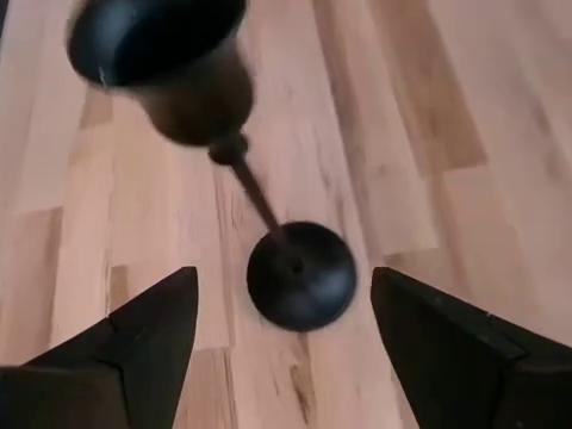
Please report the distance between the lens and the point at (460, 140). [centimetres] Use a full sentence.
From the lens, the point at (460, 140) is about 26.8 centimeters away.
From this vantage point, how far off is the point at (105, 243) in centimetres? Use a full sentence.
The camera is separated from the point at (105, 243) by 27.7 centimeters.
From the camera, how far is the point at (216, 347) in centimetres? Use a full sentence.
The point at (216, 347) is at a depth of 24.0 centimeters.
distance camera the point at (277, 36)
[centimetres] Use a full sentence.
The point at (277, 36) has a depth from the camera of 32.4 centimeters.
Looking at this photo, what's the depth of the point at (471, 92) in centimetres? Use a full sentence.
The distance between the lens and the point at (471, 92) is 28.0 centimeters.
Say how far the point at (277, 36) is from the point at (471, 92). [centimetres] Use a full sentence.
The vector from the point at (277, 36) to the point at (471, 92) has a length of 15.8 centimeters.
